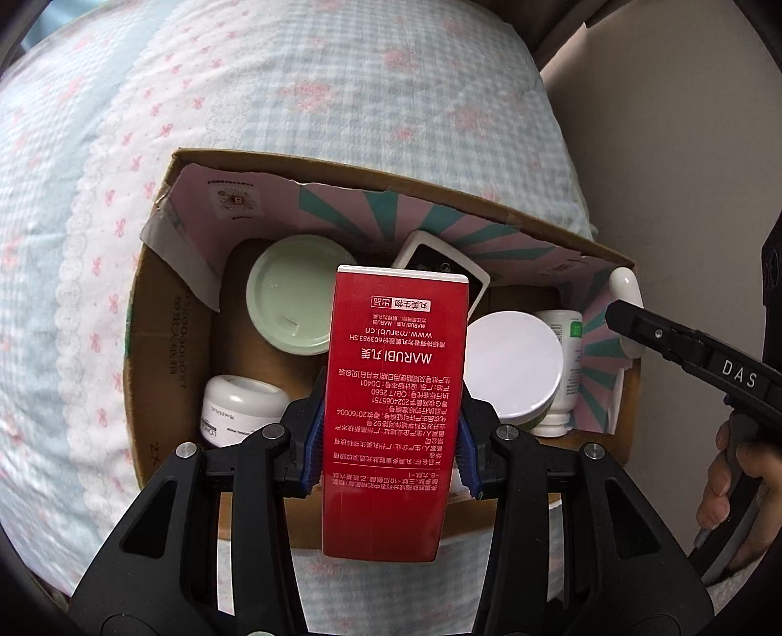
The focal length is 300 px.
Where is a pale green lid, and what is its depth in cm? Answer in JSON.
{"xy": [292, 279], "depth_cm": 16.4}
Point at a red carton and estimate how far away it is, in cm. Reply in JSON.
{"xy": [397, 323], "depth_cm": 8.4}
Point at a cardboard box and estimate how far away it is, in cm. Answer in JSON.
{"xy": [180, 343], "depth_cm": 13.1}
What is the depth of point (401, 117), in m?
0.251
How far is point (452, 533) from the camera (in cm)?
11.5
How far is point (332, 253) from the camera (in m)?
0.173
